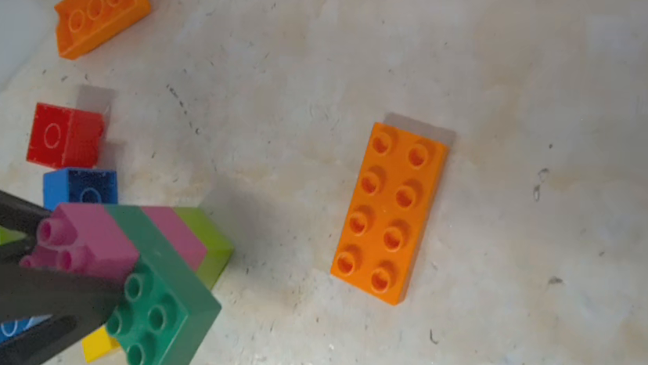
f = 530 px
Can you estimate how wide the studs-up orange long brick at pixel (383, 225) actually is?
(a) 3.1 cm (b) 6.5 cm
Answer: a
Estimate depth: the studs-up orange long brick at pixel (383, 225).
(a) 44.1 cm (b) 21.3 cm (c) 10.3 cm
Answer: b
Please compute the straight-line distance between the studs-up orange long brick at pixel (383, 225) and the green long brick at pixel (163, 316).
(a) 8.7 cm (b) 38.0 cm (c) 18.2 cm (d) 4.2 cm
Answer: a
